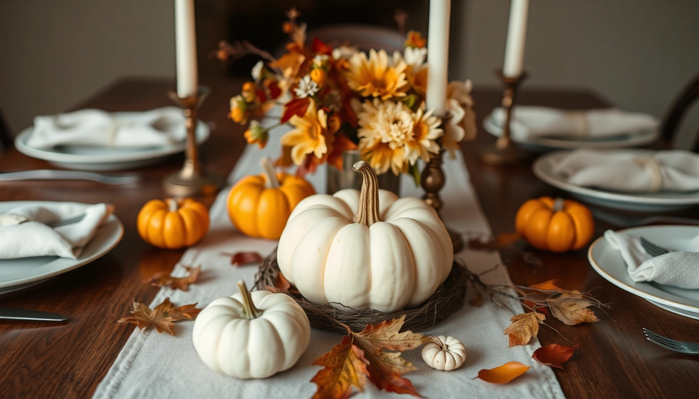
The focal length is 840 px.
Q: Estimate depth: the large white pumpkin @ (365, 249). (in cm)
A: 80.3
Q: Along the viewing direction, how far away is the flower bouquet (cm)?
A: 101.3
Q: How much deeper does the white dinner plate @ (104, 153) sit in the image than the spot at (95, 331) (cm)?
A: 43.1
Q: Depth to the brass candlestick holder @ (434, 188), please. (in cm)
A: 100.9
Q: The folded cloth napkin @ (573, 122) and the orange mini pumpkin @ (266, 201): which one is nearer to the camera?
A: orange mini pumpkin
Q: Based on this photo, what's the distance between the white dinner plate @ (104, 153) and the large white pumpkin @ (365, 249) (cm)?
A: 60.8
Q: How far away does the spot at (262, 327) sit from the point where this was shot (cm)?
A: 74.9
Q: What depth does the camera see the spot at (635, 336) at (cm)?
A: 83.9
